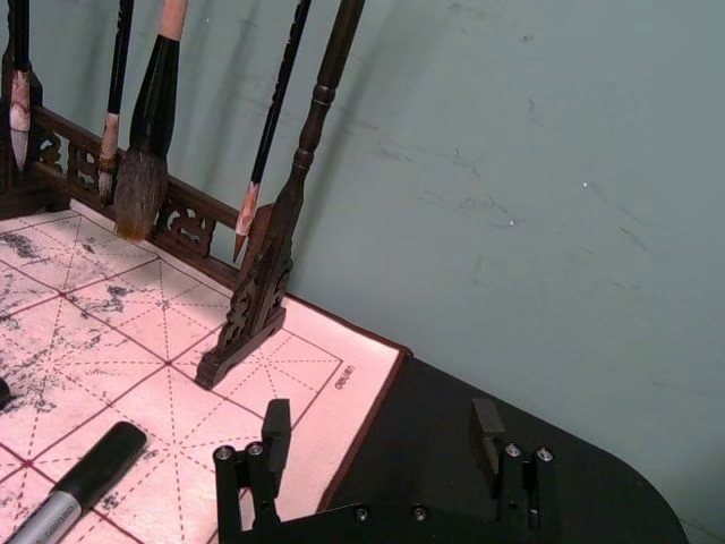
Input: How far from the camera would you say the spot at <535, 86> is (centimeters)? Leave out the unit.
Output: 34.5
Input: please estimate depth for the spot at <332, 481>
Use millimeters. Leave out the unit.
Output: 279
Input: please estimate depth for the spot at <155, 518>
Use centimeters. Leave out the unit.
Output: 22.7
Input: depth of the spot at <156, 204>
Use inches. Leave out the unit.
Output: 12.8
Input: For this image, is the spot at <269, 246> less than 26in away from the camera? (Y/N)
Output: Y
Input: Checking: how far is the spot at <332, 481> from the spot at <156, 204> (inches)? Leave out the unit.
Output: 9.0
